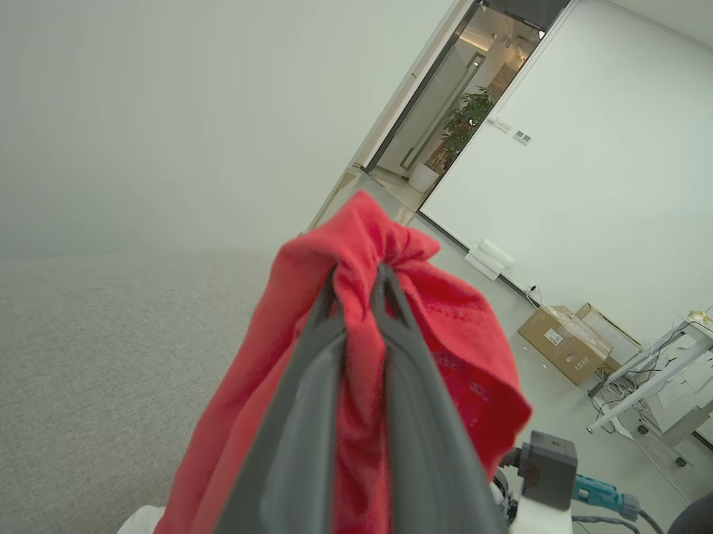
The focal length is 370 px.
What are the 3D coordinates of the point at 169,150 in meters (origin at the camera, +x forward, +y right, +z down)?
(0.685, -0.366, -0.230)

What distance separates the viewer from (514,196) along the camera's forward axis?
3.18 m

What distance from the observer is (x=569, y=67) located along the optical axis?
114.05 inches

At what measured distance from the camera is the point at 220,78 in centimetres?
65.9

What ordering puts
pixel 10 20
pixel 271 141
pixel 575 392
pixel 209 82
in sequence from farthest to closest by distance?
pixel 575 392, pixel 271 141, pixel 209 82, pixel 10 20

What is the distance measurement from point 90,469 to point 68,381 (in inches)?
3.09

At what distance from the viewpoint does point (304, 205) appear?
114.6 centimetres

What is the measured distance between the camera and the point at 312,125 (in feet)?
3.03

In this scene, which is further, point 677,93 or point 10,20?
point 677,93

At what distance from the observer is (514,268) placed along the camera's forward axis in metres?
3.22

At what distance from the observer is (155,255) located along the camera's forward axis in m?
0.49

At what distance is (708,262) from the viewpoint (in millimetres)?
2546

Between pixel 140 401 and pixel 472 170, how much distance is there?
11.347 feet

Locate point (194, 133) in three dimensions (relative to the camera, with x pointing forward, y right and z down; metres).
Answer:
(0.698, -0.323, -0.269)

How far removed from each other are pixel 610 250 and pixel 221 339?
3.25m

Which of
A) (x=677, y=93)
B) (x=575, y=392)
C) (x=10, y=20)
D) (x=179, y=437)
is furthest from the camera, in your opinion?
(x=677, y=93)

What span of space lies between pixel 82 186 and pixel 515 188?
3233 millimetres

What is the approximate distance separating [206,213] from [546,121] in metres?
3.12

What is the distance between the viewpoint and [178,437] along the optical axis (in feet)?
1.02

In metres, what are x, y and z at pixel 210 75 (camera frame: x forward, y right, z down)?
(0.641, -0.269, -0.356)

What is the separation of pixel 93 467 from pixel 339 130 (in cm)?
94.4

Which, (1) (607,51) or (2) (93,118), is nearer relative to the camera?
(2) (93,118)
